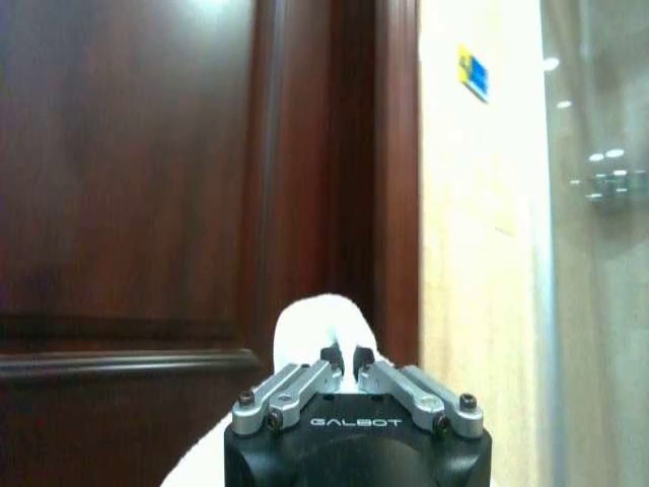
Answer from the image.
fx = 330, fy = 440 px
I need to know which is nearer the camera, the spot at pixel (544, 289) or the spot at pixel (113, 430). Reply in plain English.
The spot at pixel (113, 430) is closer.

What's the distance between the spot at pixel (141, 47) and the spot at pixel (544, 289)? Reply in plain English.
About 868mm apart.

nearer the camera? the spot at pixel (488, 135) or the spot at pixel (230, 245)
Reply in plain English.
It looks like the spot at pixel (230, 245) is nearer.

